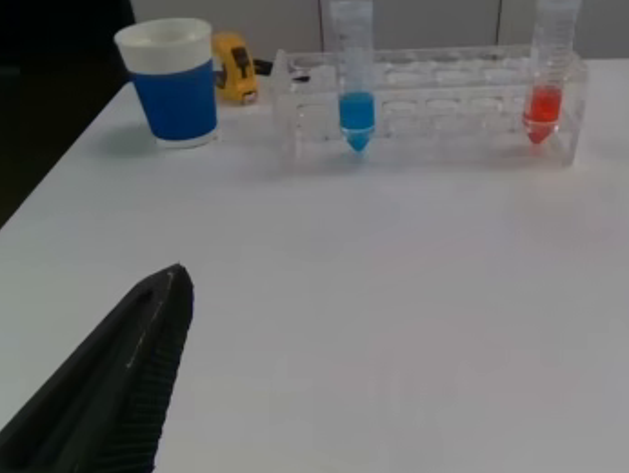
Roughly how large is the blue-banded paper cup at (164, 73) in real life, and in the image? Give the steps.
Actual size ≈ 10.6 cm
Edges: (161, 21), (170, 146)
Size in pixels = sqrt((170 - 161)^2 + (146 - 21)^2) = 125 px
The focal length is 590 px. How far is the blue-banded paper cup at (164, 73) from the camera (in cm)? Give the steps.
Distance = focal length * actual size / size in pixels = 590 * 10.6 / 125 = 50.0 cm
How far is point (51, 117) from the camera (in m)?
2.494
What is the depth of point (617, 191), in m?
0.431
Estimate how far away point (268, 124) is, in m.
0.547
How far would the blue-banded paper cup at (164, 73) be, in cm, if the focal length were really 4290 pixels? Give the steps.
Distance = focal length * actual size / size in pixels = 4290 * 10.6 / 125 = 363.8 cm
